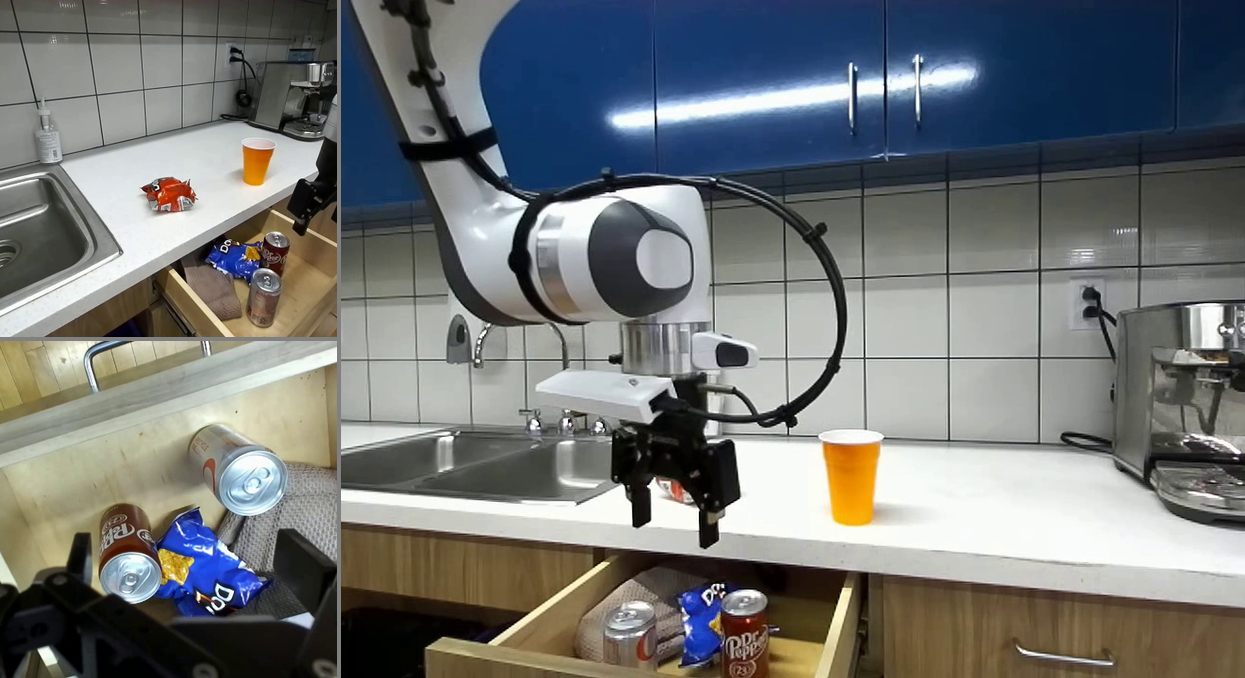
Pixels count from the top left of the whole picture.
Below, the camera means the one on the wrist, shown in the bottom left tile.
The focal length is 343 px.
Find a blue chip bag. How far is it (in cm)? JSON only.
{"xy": [210, 566], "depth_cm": 35.2}
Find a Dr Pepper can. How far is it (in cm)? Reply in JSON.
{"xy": [123, 537], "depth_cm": 30.7}
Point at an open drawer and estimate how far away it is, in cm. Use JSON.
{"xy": [79, 477], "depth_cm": 37.3}
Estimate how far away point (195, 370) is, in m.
0.240
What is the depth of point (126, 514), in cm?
35.5
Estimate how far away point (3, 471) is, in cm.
36.7
